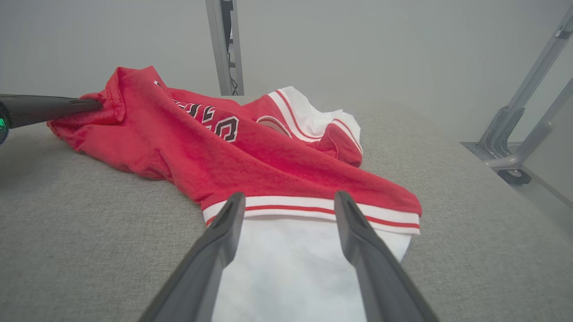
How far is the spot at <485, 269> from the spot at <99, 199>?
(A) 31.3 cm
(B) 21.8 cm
A
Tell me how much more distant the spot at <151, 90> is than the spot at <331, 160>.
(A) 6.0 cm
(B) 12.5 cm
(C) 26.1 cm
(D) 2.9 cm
A
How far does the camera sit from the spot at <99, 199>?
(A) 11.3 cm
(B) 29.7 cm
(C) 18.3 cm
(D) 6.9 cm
C
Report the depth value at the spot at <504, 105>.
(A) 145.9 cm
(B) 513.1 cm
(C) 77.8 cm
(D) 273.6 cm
C
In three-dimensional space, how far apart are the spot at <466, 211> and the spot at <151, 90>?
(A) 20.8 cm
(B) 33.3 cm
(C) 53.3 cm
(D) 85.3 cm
B
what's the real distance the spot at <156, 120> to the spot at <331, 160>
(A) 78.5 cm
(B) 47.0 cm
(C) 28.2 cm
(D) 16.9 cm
D
